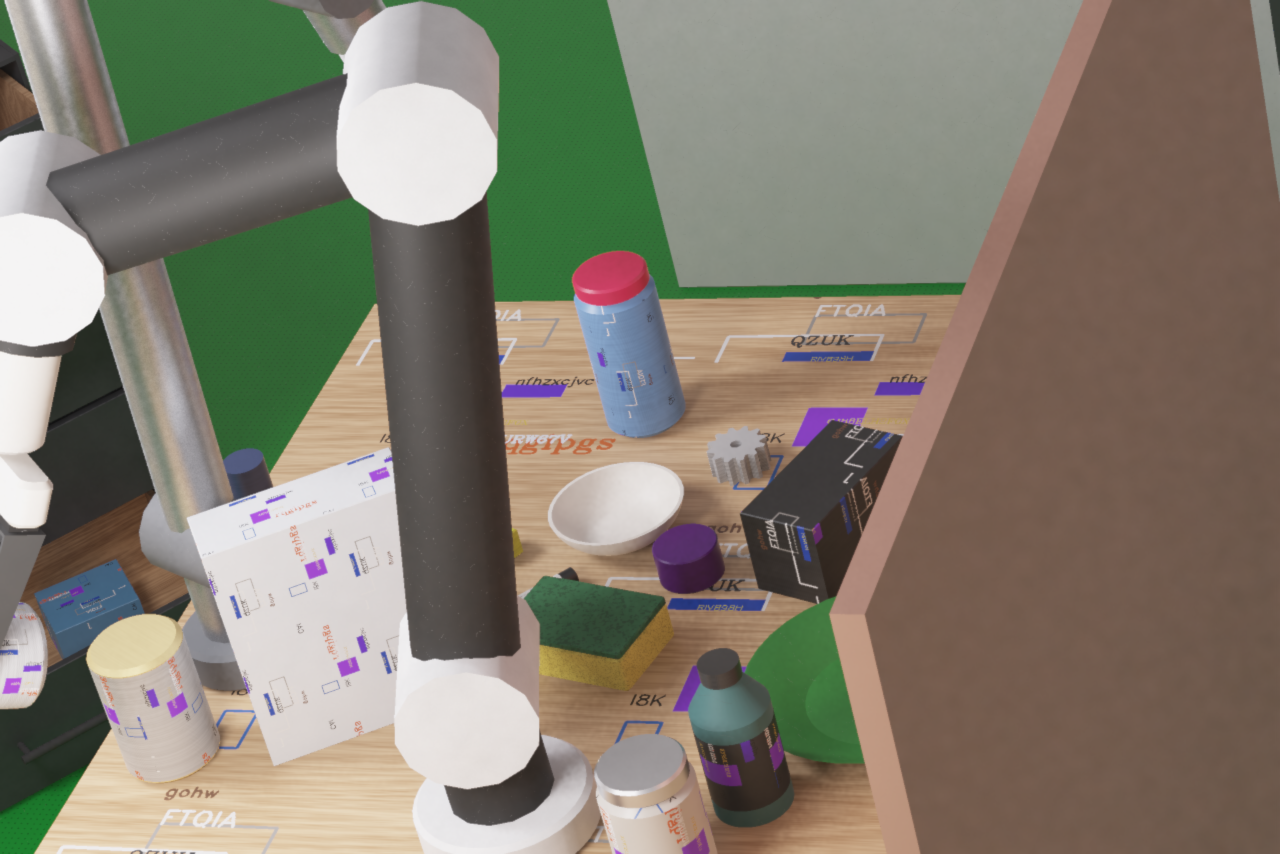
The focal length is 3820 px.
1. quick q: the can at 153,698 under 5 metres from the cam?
yes
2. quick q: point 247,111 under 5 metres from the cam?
yes
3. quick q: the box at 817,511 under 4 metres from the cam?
yes
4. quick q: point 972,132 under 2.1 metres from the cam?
no
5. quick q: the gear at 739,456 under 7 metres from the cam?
yes
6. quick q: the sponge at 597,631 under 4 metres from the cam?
yes
